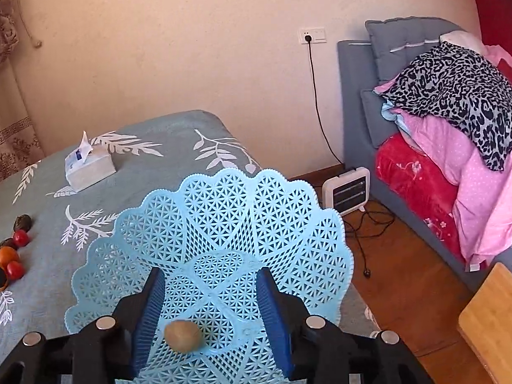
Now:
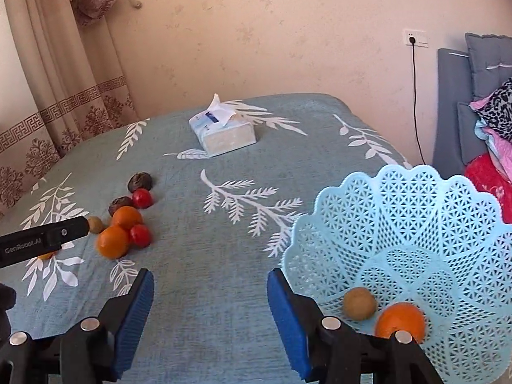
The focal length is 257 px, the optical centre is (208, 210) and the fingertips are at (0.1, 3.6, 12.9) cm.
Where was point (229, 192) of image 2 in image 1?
[81, 223]
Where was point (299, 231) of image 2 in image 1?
[95, 251]
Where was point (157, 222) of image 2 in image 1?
[30, 257]
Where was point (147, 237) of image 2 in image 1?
[20, 271]
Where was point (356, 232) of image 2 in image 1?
[163, 244]
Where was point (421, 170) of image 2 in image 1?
[225, 174]
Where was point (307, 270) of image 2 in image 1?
[105, 284]
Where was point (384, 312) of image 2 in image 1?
[177, 320]
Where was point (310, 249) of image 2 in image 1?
[110, 266]
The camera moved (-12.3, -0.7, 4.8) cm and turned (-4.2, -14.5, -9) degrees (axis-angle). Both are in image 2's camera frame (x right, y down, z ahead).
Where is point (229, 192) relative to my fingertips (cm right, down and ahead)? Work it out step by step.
In image 1: (81, 223)
Lens distortion: too large to triangulate
Depth by eye ≈ 34.3 cm
Right of the camera = (x - centre x) * depth / focal length = (229 - 208) * 34.3 / 257 = 2.8 cm
Down from the camera = (y - centre y) * depth / focal length = (192 - 210) * 34.3 / 257 = -2.4 cm
Offset = (right, down, depth) - fingertips = (2.8, -2.4, 34.3) - (0.1, 3.6, 12.9) = (2.7, -6.0, 21.4) cm
Between the fingers? no
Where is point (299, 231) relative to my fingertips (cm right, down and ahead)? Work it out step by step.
In image 1: (95, 251)
Lens distortion: too large to triangulate
Depth by eye ≈ 19.5 cm
Right of the camera ≈ 7.2 cm
Down from the camera ≈ 1.6 cm
Offset = (right, down, depth) - fingertips = (7.2, 1.6, 19.5) - (0.1, 3.6, 12.9) = (7.1, -2.0, 6.6) cm
Between the fingers? no
